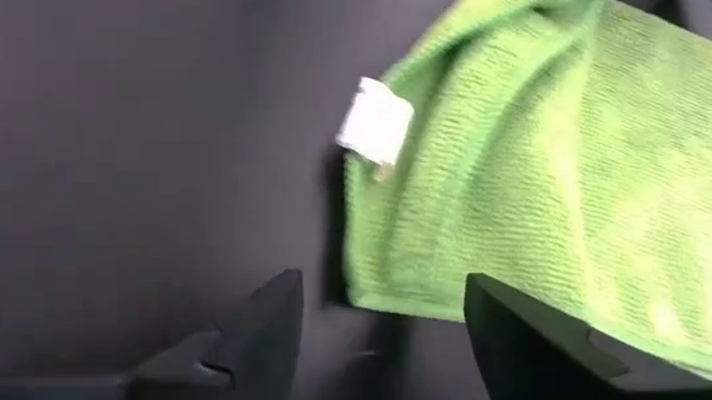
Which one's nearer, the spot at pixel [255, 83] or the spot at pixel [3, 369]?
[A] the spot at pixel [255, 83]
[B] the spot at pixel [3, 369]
B
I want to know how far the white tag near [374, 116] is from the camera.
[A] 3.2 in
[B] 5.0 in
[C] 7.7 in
B
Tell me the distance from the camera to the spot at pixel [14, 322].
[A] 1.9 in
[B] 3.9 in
B
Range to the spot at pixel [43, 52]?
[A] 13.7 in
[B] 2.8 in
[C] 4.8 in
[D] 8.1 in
C
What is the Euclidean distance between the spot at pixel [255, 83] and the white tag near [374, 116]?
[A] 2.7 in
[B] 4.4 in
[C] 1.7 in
C
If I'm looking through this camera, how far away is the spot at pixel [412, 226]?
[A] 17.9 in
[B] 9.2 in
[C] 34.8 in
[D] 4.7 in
D
